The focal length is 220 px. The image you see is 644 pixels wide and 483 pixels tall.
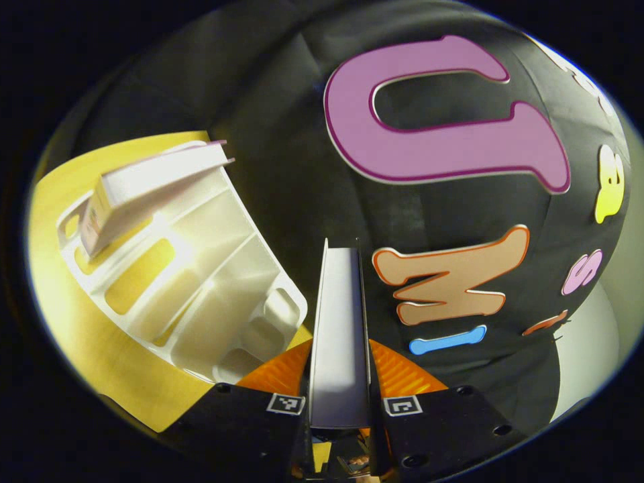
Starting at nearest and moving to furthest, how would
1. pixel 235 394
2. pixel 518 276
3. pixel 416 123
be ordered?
pixel 235 394, pixel 416 123, pixel 518 276

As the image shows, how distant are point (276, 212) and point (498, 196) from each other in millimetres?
408

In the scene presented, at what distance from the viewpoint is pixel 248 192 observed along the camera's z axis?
15.65 inches

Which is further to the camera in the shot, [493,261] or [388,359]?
[493,261]

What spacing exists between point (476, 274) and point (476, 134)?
31.0 cm

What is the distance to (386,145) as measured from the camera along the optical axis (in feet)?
0.88

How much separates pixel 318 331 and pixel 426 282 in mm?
355

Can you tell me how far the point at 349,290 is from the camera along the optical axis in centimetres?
13.9

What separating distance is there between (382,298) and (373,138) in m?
0.38

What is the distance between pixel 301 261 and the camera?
1.507 ft

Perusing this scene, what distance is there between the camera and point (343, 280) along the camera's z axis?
0.484 ft

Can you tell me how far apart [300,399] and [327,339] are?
0.05m

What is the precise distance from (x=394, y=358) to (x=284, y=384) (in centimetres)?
6.0

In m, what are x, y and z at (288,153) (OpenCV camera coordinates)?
(-0.060, -0.169, 0.333)

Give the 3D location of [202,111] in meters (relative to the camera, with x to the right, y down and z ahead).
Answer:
(-0.263, -0.311, 0.320)

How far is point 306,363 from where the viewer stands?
9.7 centimetres

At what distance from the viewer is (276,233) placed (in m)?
0.44

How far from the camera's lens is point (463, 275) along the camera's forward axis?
0.36 m

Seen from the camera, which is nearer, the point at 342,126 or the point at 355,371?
the point at 355,371

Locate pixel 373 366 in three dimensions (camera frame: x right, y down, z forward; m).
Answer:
(0.024, 0.072, 0.089)

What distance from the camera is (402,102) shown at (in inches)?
9.06

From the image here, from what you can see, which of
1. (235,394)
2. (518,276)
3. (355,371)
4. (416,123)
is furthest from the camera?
(518,276)
